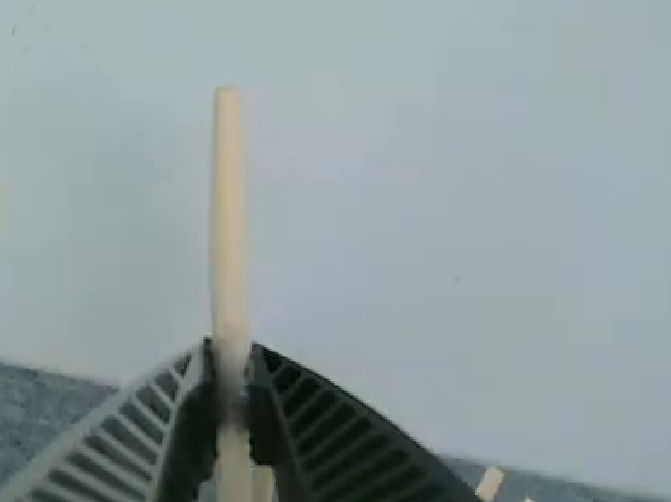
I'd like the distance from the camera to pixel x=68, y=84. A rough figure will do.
32 cm
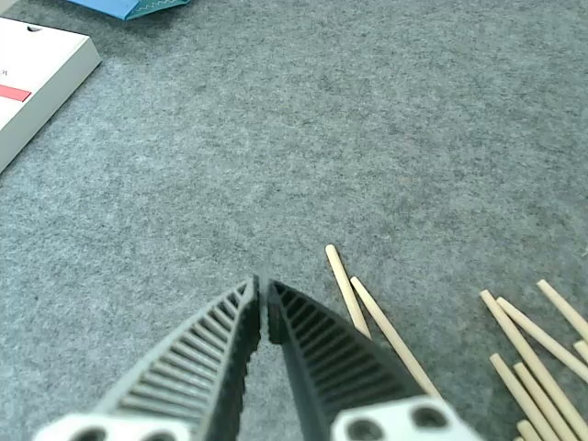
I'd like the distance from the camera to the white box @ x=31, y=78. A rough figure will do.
29 cm
